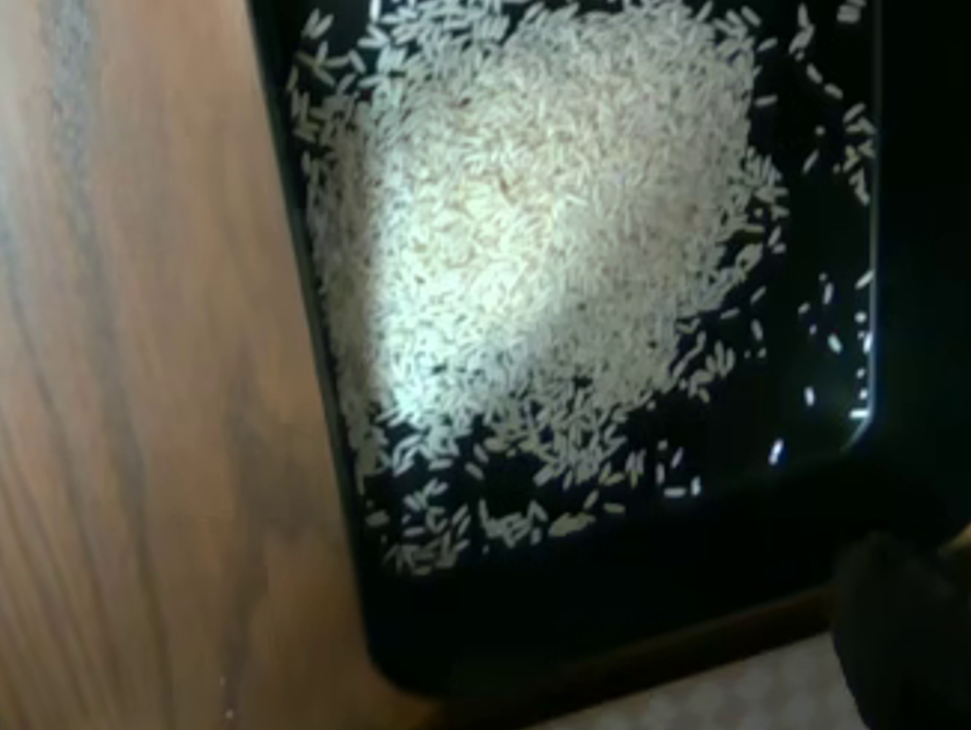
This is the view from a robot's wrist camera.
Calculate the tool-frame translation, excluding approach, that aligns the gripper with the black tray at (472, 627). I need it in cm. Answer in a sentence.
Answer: Before approaching the black tray, the arm must first move 3.0 cm to the right and 15.0 cm down.
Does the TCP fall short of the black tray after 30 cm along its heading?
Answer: No
